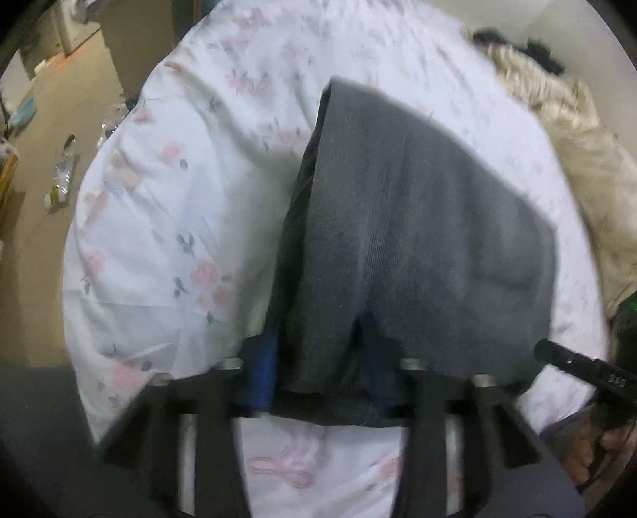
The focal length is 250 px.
Between pixel (157, 213) and pixel (257, 166), the one that comes first in depth is pixel (157, 213).
Of the pair pixel (309, 406) and pixel (329, 459), the one farther out is pixel (329, 459).
Measured from the camera, pixel (373, 362) is 73 mm away.
